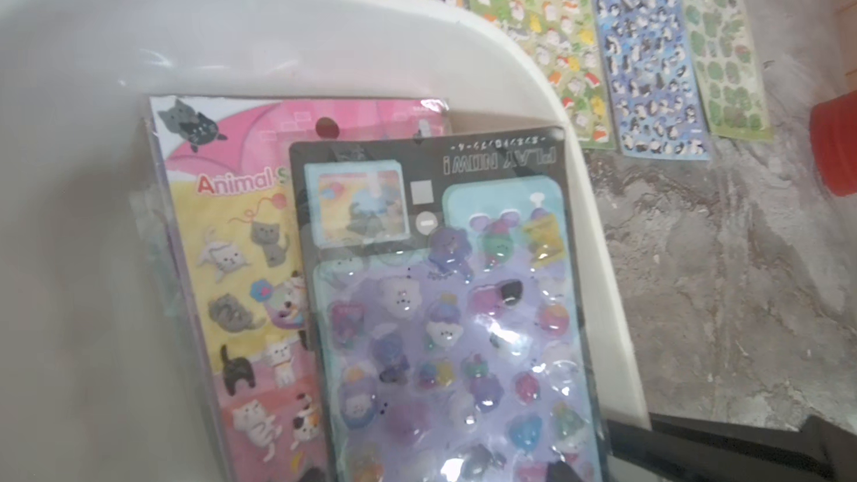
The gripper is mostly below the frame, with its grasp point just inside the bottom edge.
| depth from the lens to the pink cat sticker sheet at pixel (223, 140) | 11cm |
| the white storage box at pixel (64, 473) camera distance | 12cm |
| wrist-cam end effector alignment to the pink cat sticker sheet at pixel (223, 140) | 6cm left / 7cm up |
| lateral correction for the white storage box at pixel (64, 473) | left |
